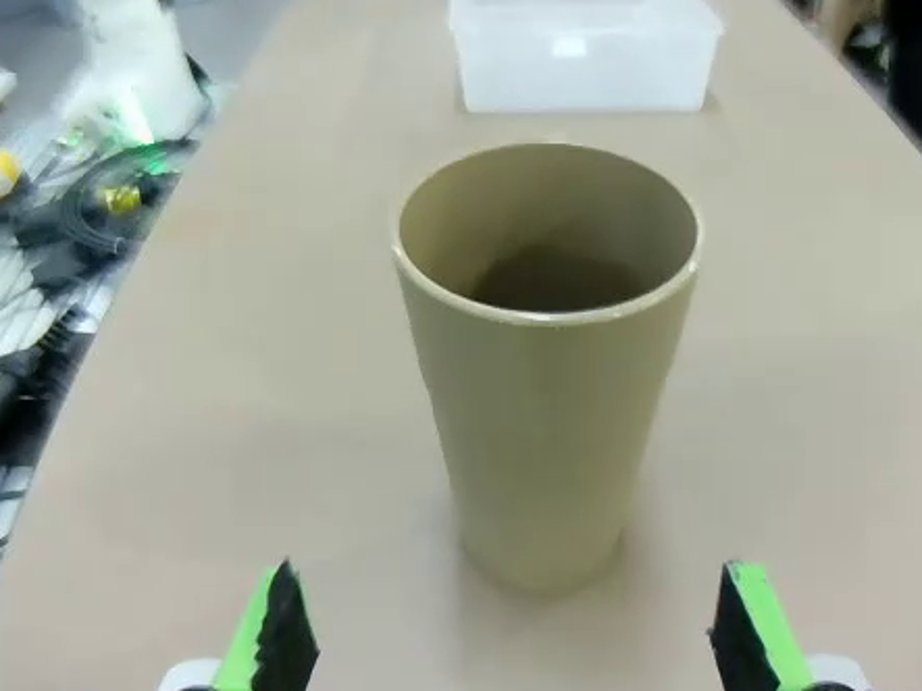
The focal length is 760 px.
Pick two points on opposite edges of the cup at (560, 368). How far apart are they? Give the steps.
Physical size ≈ 7.5 cm
Opposite edges: (411, 325), (659, 397)
Size in the image = √((659 - 411)² + (397 - 325)²) = 258 px
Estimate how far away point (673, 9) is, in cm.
67.2
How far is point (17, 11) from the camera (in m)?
3.62
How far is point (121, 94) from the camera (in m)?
0.77
